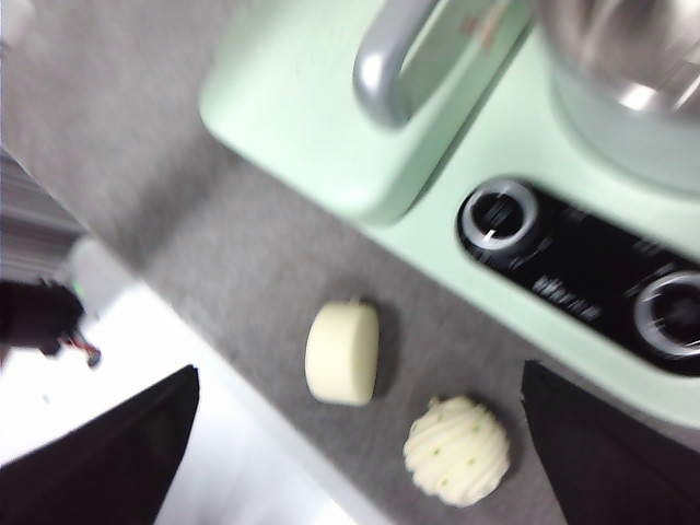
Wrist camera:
tip-to-steel handle at [385, 46] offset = 0.011 m right / 0.082 m up / 0.140 m forward
